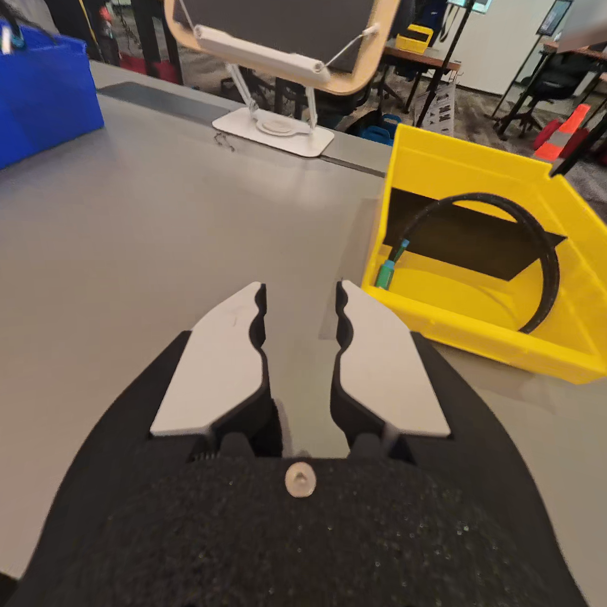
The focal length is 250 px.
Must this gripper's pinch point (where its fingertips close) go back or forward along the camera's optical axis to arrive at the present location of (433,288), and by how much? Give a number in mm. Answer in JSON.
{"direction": "forward", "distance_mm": 161}

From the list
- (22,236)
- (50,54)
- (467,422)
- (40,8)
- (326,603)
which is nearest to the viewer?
(326,603)

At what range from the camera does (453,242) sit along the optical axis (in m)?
0.312

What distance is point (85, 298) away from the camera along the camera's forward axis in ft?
0.753

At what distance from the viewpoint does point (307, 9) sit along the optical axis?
35.3cm

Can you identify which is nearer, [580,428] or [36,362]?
[36,362]

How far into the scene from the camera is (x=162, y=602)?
0.036m

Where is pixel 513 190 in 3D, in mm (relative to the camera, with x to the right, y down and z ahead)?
(303, -162, 367)

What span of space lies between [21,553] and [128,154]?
1.510 ft

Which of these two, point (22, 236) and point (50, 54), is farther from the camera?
point (50, 54)

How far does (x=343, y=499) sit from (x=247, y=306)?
7.4 cm

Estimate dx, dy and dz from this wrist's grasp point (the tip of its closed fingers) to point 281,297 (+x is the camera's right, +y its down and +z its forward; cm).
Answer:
(-2.2, 0.3, 12.2)

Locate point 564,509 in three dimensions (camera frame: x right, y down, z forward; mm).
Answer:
(185, 146, 181)

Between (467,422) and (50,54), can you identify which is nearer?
(467,422)

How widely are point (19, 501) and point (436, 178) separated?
0.526m

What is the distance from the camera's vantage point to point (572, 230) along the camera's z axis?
10.64 inches

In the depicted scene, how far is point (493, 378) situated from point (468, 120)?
478.6 centimetres

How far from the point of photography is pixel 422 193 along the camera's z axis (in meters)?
0.400

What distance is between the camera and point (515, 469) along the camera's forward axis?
0.180ft

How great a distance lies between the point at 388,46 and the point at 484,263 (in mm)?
2007

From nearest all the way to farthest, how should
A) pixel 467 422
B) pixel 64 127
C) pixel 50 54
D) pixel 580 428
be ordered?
pixel 467 422, pixel 580 428, pixel 50 54, pixel 64 127

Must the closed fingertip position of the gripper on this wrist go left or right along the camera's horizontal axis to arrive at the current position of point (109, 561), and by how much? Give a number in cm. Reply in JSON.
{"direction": "left", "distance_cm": 3.0}

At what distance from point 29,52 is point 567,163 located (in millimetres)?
3123

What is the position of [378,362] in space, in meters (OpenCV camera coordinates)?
(0.024, 0.019, 0.080)

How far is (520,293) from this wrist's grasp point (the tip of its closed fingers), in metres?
0.308

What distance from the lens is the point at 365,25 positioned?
13.64 inches

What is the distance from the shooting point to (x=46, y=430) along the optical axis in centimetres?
16.6
